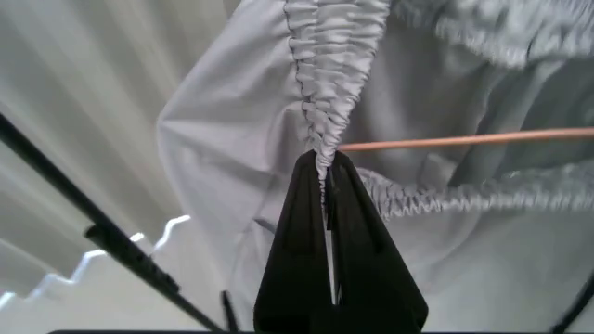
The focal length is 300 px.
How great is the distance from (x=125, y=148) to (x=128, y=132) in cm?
7.6

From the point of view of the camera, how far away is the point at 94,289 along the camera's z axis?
123.1 cm

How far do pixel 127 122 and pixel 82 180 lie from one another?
10.49 inches

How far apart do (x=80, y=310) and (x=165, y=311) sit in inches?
14.63

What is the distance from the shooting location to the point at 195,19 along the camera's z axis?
0.879m

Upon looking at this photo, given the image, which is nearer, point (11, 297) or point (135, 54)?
point (135, 54)

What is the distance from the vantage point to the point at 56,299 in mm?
1226

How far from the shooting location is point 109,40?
2.736ft

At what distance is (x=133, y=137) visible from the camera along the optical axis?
1.053 m

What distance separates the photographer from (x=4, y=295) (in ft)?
4.011

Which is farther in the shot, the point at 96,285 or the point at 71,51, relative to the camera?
the point at 96,285

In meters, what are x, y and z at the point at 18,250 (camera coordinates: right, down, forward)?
(-1.041, 0.309, 1.107)

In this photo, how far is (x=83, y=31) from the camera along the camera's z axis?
2.611 ft

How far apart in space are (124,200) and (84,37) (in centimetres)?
60.5

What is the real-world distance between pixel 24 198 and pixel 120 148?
368mm

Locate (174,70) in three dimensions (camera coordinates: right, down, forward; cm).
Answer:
(-38.7, -30.9, 95.4)

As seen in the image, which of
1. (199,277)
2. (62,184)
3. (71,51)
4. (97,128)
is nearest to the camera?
(62,184)

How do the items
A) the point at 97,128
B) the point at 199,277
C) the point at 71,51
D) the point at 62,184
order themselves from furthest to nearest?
the point at 199,277
the point at 97,128
the point at 71,51
the point at 62,184

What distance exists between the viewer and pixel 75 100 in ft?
2.955

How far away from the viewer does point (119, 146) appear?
1054 mm

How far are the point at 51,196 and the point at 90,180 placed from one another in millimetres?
171

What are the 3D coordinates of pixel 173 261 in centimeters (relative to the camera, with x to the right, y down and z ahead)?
(-52.1, 39.7, 126.3)

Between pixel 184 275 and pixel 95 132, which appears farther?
pixel 184 275
